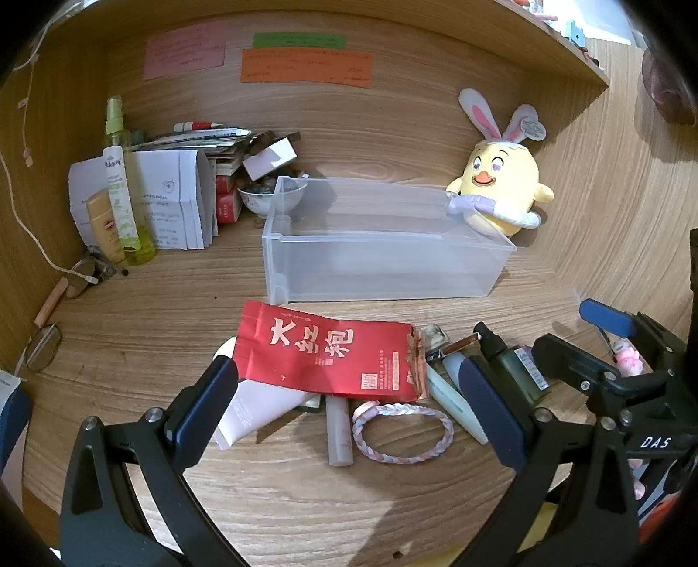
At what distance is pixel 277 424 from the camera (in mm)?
162

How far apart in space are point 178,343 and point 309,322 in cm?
12.8

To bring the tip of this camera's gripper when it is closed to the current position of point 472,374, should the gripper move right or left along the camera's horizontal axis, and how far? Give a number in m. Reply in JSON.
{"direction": "right", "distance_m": 0.049}

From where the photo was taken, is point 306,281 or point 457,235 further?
point 457,235

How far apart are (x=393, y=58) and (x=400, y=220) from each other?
0.284 metres

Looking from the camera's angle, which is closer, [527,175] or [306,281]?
[306,281]

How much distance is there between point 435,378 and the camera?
0.188 meters

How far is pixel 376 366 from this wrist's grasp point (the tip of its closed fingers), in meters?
0.048

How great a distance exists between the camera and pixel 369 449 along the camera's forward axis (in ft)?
0.478

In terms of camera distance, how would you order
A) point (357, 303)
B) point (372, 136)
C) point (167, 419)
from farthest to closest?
point (372, 136) → point (357, 303) → point (167, 419)

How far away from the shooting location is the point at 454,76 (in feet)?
1.148

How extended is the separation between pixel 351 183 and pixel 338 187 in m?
0.018

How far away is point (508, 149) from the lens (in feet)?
1.151

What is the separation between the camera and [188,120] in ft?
1.053

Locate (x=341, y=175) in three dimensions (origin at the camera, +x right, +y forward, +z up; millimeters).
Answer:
(-12, 447, 188)

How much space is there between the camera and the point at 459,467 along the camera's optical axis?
14.3 centimetres

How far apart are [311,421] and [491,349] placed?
15.6 cm

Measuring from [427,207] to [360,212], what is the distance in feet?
0.338

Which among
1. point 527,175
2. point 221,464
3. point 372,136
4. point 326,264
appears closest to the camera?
point 221,464

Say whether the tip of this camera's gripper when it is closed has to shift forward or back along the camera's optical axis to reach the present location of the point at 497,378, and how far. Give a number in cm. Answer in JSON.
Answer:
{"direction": "back", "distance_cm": 4.9}

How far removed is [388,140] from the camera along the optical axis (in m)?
0.421

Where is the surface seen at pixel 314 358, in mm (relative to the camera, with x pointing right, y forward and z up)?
(-23, 172, -50)

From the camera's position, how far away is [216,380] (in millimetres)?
85

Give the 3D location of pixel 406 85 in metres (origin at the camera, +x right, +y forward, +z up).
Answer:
(0.099, 0.358, 0.334)

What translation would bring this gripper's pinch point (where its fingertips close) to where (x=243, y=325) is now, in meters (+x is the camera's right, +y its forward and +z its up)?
(-0.069, 0.035, 0.006)

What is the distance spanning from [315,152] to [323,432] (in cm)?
40.8

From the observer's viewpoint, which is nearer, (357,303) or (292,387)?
(292,387)
